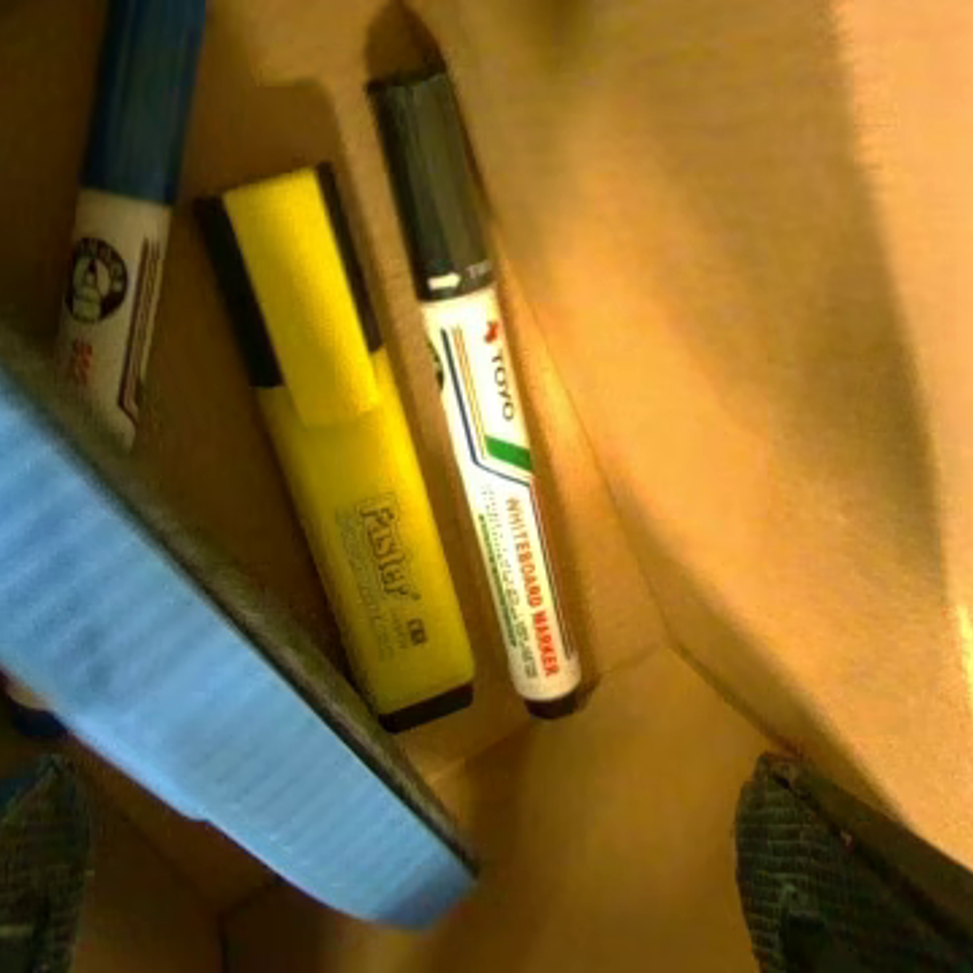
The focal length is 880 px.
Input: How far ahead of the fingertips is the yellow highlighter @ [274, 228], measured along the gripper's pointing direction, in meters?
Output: 0.080 meters.
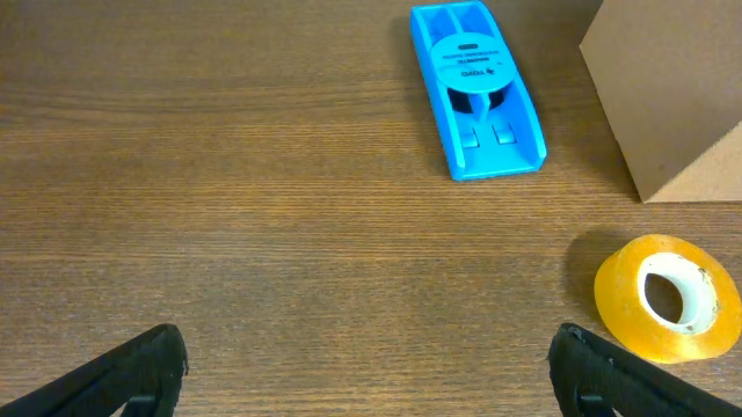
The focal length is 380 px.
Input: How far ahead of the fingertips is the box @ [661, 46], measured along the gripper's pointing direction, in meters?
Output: 0.142 meters.
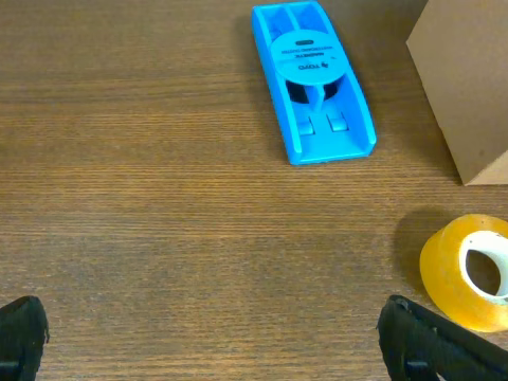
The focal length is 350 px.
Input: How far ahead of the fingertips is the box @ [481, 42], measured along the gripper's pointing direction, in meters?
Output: 0.142 meters.
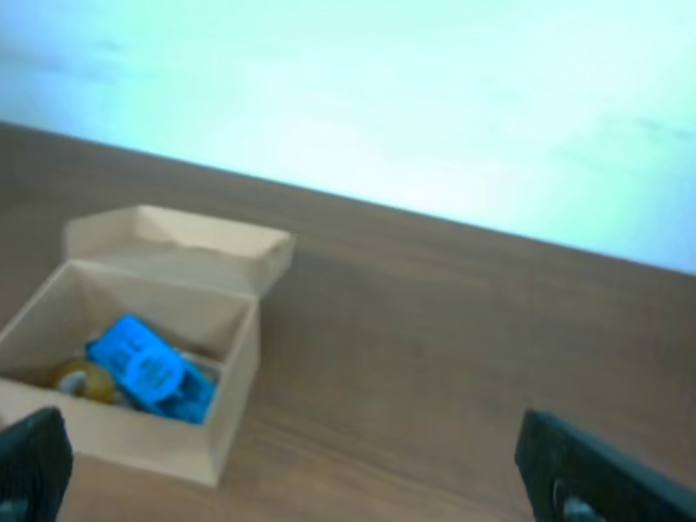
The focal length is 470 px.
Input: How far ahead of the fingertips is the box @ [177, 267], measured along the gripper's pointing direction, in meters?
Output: 0.356 meters.
